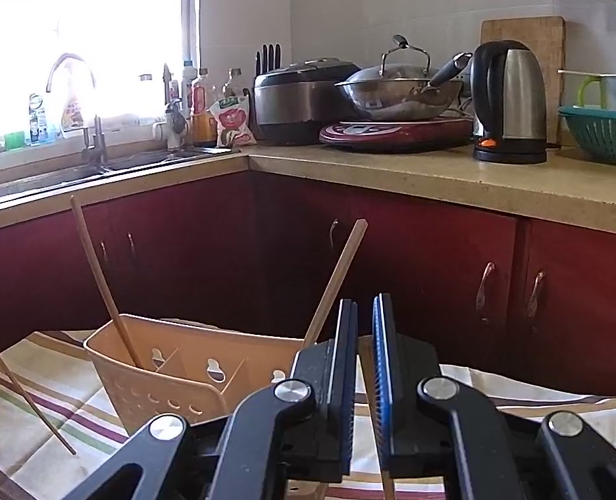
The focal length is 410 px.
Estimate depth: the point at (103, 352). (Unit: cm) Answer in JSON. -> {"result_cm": 31.3}
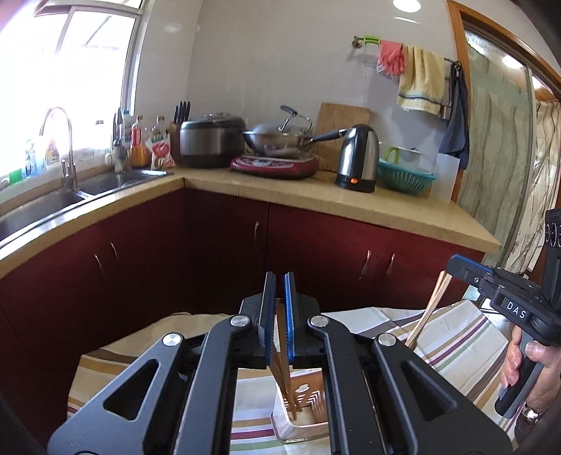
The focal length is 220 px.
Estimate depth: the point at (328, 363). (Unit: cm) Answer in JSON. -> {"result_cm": 5.3}
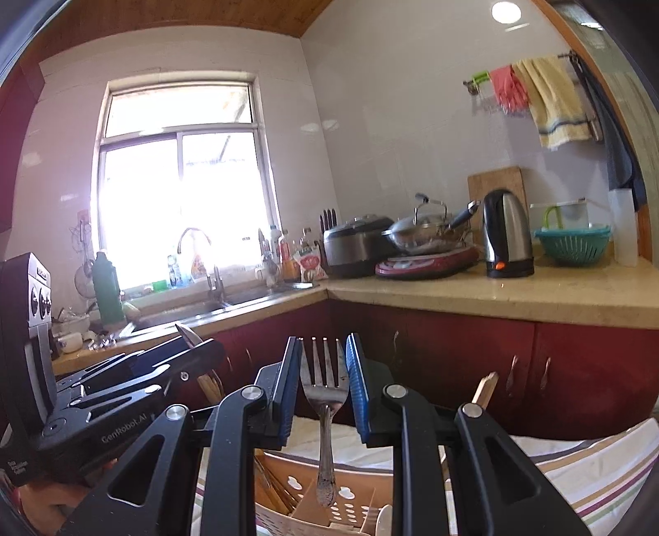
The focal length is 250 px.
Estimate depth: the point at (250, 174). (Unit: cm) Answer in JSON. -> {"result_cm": 150.4}
